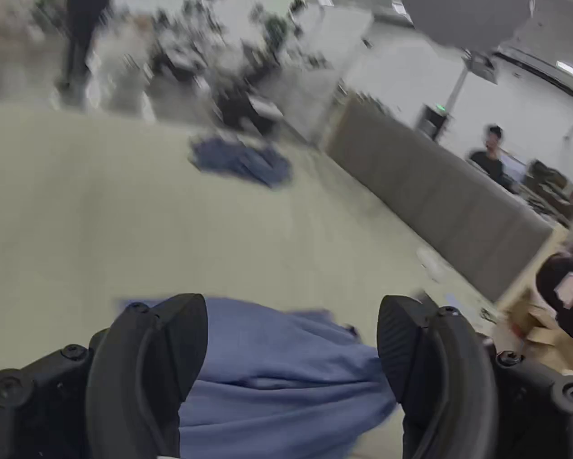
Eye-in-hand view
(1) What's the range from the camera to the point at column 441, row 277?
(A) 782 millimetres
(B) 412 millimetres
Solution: (A)
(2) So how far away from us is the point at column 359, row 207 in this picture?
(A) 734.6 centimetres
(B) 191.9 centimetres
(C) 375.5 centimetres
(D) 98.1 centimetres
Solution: (D)
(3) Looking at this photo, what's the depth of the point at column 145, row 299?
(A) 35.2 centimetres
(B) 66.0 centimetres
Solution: (A)
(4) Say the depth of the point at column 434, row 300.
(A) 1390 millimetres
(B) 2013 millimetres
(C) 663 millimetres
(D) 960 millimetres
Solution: (C)
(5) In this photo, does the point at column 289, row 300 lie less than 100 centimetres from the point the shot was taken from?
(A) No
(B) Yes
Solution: (B)
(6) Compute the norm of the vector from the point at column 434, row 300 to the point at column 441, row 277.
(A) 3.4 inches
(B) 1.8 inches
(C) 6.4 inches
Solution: (C)
